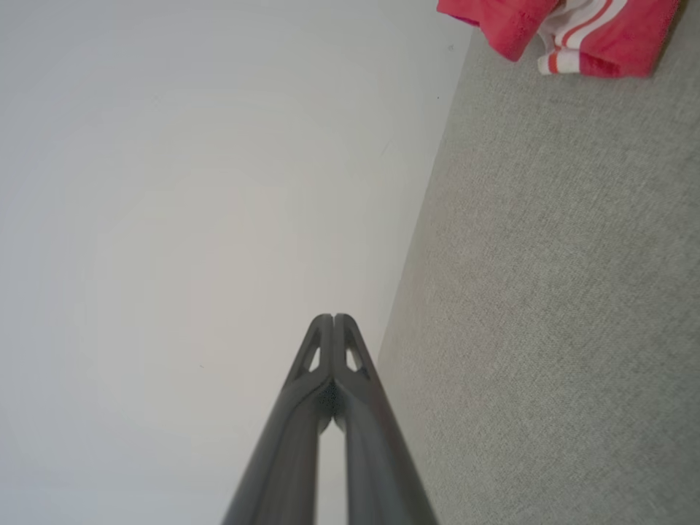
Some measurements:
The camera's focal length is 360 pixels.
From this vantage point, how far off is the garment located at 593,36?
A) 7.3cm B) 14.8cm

B

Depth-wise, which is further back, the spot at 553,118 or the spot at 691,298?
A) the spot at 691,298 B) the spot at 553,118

B

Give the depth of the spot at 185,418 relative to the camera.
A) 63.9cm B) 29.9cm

A

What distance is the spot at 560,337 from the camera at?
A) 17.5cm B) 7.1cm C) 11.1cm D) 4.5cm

A

